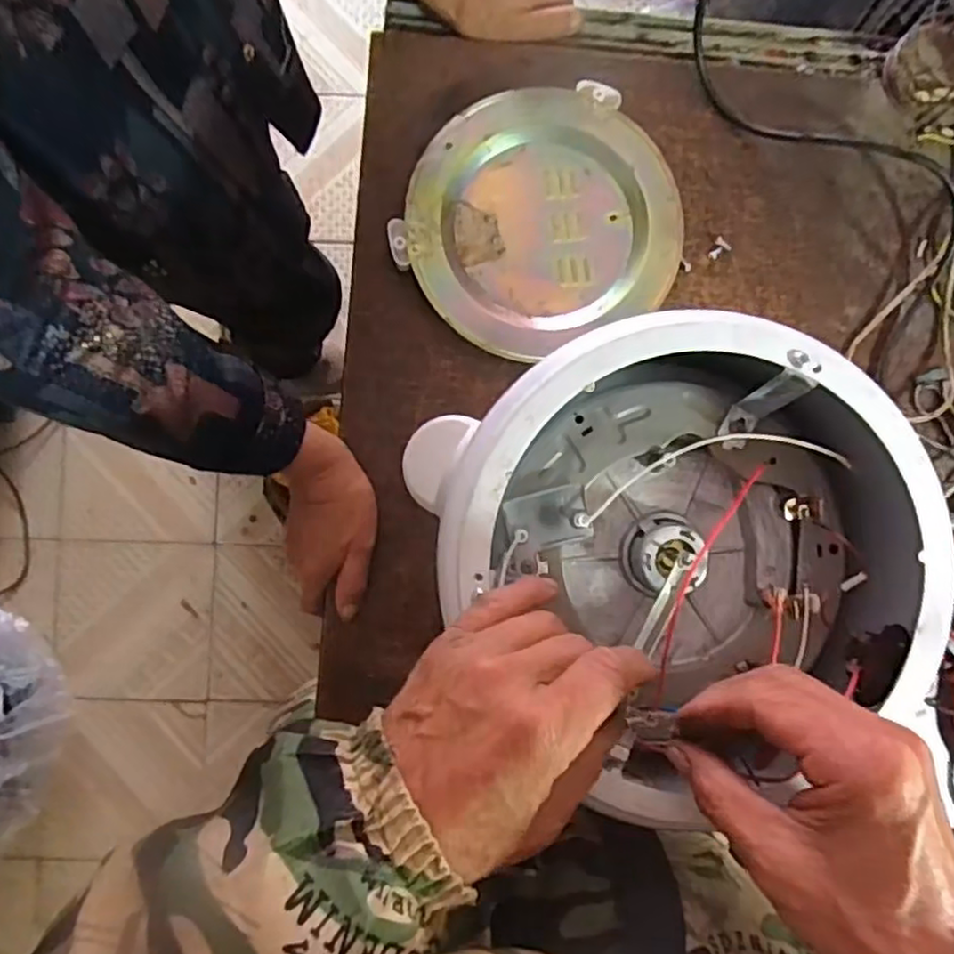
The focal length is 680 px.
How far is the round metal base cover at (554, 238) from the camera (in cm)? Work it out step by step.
Endpoints: (387, 223), (684, 223)
True size ≈ 22.3 cm
Size in pixels = 684 - 387 = 297 px
Depth = focal length · true size / size in pixels = 680 · 22.3 / 297 = 51.1 cm
